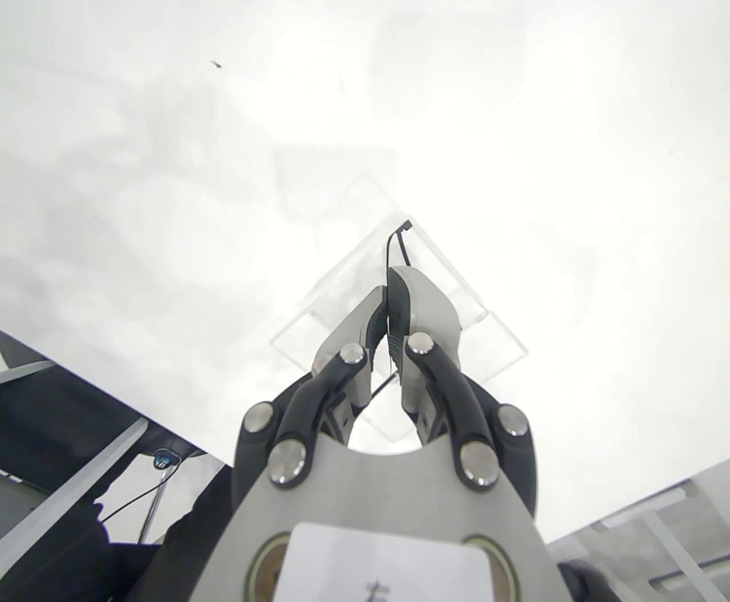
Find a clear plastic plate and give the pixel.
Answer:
[479, 325]

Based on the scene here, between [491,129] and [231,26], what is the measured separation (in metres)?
0.133

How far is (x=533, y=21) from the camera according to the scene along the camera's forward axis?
11.6 centimetres

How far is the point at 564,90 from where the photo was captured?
4.90 inches

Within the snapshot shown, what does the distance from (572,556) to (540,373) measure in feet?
6.809

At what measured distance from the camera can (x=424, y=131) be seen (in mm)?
132

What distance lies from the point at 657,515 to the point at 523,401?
6.405 ft

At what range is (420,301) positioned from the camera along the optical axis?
100mm

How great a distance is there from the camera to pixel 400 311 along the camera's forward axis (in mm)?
106

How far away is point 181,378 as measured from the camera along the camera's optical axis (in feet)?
0.614

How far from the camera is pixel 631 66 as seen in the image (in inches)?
4.73

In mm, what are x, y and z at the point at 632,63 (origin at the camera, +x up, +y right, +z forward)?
(103, 116, 120)

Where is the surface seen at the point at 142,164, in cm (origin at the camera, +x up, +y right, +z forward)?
(6.4, -13.3, 13.8)

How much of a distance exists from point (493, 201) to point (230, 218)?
0.152m

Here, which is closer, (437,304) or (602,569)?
(437,304)

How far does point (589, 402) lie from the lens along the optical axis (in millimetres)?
192

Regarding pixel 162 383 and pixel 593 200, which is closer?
pixel 593 200

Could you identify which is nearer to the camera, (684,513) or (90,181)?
(90,181)

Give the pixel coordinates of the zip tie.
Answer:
[398,244]
